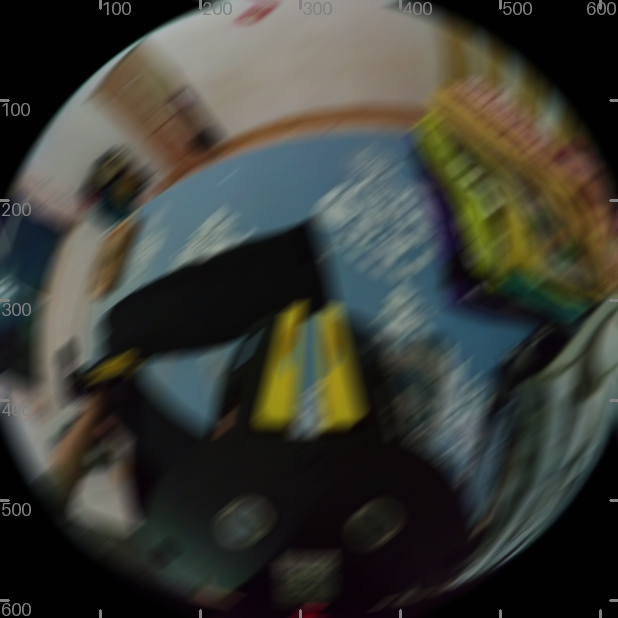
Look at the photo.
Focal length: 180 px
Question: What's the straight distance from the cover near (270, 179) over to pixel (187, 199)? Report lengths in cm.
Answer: The actual distance between the cover near (270, 179) and pixel (187, 199) is close to 37.3 centimeters.

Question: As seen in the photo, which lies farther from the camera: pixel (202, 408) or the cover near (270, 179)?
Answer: Comparing pixel (202, 408) with the cover near (270, 179), the object at greater depth is the cover near (270, 179).

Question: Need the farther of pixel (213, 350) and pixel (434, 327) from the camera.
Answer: Out of pixel (213, 350) and pixel (434, 327), the one further from the camera is pixel (213, 350).

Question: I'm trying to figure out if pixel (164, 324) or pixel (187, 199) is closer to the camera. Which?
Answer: In the comparison between pixel (164, 324) and pixel (187, 199), the closer to the camera is pixel (164, 324).

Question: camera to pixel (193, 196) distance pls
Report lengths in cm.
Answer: Pixel (193, 196) has a depth from the camera of 50.4 centimeters.

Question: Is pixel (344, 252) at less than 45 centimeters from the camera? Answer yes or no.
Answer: yes

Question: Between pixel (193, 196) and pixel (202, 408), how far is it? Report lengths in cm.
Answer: A straight line from pixel (202, 408) to pixel (193, 196) would be 68.7 centimeters long.

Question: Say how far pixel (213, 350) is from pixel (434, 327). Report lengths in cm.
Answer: A straight line from pixel (213, 350) to pixel (434, 327) would be 40.0 centimeters long.

